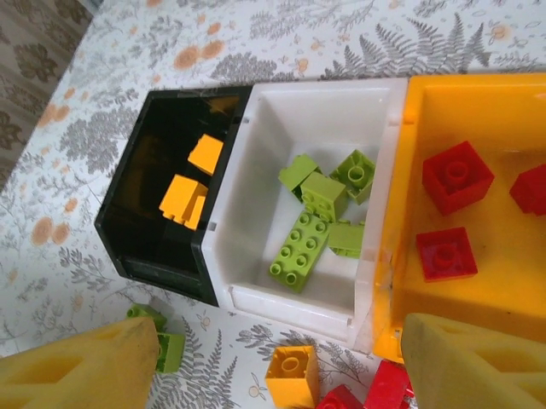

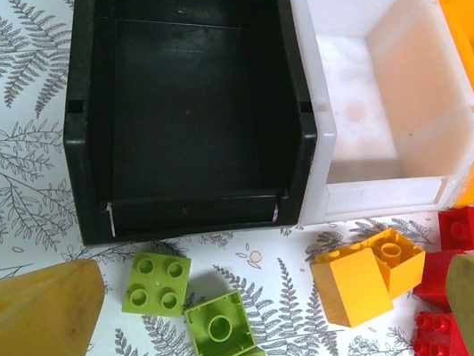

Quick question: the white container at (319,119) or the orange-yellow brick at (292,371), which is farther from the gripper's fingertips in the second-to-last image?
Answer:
the white container
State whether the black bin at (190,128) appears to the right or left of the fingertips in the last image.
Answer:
left
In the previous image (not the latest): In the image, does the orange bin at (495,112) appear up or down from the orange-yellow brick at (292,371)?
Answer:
up
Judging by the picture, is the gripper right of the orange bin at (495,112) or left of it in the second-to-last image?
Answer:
left
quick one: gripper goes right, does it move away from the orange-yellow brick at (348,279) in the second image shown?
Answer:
no
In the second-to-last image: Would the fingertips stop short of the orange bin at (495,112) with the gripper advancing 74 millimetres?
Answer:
yes
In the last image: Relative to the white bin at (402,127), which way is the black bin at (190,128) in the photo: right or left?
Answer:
left
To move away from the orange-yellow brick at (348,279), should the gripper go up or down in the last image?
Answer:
up
